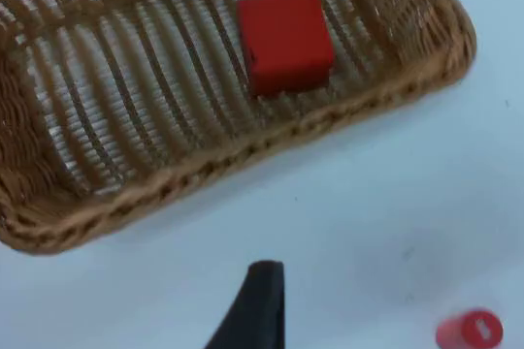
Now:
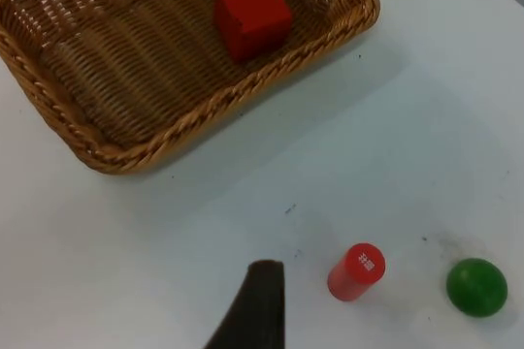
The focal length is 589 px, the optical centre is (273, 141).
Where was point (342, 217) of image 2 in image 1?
[460, 270]
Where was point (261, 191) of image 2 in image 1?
[380, 228]
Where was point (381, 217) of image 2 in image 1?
[503, 277]
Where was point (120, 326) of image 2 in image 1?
hidden
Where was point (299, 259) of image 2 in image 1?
[409, 305]
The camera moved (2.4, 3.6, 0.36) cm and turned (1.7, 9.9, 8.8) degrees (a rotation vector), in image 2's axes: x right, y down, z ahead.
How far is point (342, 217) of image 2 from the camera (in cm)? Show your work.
In image 1: (460, 270)
Lens distortion: small
Corrected for the turn = (460, 270) rotated by (-1.7, -9.9, -8.8) degrees = (372, 261)
Disparity in y = 261 - 217 = 44 px
Pixels from centre = 261 - 141 = 120 px
Depth = (focal length · move down - pixels from centre · move ahead) / disparity = (589 · 3.6 - 120 · 0.36) / 44 = (2120.4 - 43.2) / 44 = 2077.2 / 44 = 47.2 cm
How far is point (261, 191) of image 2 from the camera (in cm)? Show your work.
In image 1: (380, 228)
Lens distortion: small
Corrected for the turn = (380, 228) rotated by (-1.7, -9.9, -8.8) degrees = (291, 235)
Disparity in y = 235 - 191 = 44 px
Pixels from centre = 235 - 141 = 94 px
Depth = (focal length · move down - pixels from centre · move ahead) / disparity = (589 · 3.6 - 94 · 0.36) / 44 = (2120.4 - 33.84) / 44 = 2086.56 / 44 = 47.4 cm
